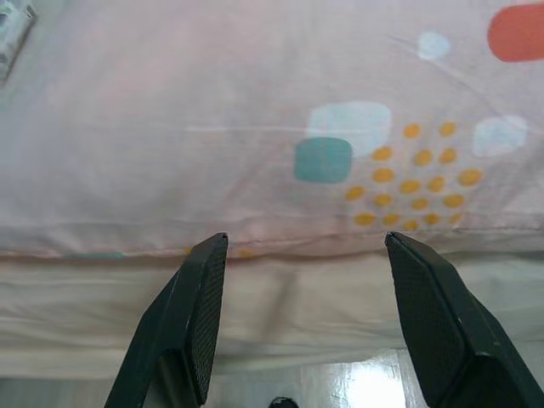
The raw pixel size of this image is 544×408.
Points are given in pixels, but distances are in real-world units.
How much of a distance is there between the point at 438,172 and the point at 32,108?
0.20m

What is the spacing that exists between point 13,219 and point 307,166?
0.502 ft

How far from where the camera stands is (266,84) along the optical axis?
5.96 inches

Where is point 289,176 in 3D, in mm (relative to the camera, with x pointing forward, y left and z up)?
(160, -8, 10)

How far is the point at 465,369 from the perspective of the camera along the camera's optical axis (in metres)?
0.07

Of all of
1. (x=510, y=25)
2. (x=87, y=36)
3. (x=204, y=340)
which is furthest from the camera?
(x=87, y=36)

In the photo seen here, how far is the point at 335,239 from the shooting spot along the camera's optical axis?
18.8 centimetres

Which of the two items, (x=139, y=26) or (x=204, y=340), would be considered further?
(x=139, y=26)

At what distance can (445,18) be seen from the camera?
146mm

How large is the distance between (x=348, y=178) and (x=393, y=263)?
59mm

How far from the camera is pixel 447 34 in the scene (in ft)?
0.48

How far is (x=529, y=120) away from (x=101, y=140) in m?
0.19

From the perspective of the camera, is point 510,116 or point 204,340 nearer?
point 204,340

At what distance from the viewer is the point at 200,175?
161mm

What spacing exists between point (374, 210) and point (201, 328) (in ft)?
0.38

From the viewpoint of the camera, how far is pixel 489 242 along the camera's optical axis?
18.1cm

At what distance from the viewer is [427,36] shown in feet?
0.48

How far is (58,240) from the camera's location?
18.4 centimetres

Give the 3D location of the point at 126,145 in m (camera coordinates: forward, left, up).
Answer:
(0.160, 0.068, 0.025)

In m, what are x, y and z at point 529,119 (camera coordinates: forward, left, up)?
(0.145, -0.109, 0.034)

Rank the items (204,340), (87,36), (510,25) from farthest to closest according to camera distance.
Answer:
(87,36) → (510,25) → (204,340)

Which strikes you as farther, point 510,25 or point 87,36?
point 87,36
